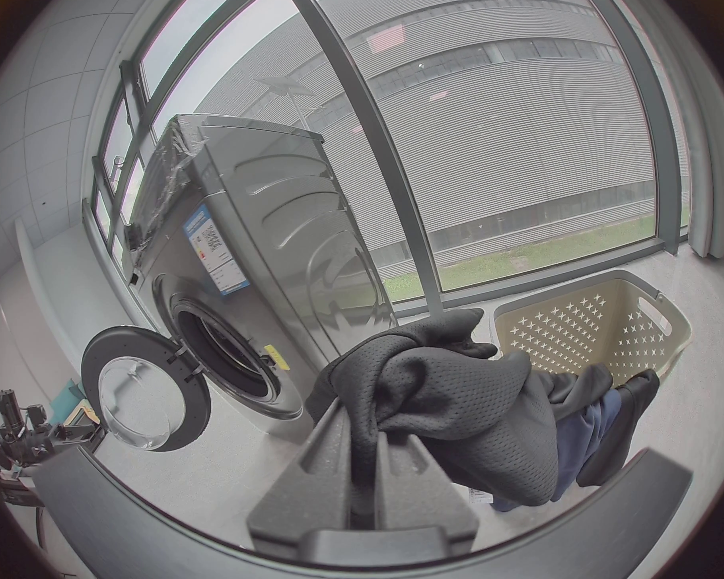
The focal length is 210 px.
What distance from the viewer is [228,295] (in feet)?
0.84

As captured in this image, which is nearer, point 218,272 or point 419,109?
point 218,272

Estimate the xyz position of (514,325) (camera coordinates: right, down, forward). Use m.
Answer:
(0.335, 0.080, 0.387)

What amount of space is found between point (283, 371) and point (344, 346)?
0.382 feet

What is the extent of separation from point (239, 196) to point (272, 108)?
93.6 cm

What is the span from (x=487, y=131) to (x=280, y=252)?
0.93 metres

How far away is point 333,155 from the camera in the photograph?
819 millimetres

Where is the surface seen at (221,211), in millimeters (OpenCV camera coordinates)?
(-161, -89, 198)

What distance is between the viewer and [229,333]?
0.33m

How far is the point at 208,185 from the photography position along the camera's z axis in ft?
0.61

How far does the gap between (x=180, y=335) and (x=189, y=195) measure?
450mm

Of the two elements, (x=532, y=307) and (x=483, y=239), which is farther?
(x=483, y=239)

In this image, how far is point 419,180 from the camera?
81.9 cm

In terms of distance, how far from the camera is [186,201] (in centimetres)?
18.9

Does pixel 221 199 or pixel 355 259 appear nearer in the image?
pixel 221 199

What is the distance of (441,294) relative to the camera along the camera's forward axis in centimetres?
104.2

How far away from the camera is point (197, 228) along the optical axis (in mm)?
208
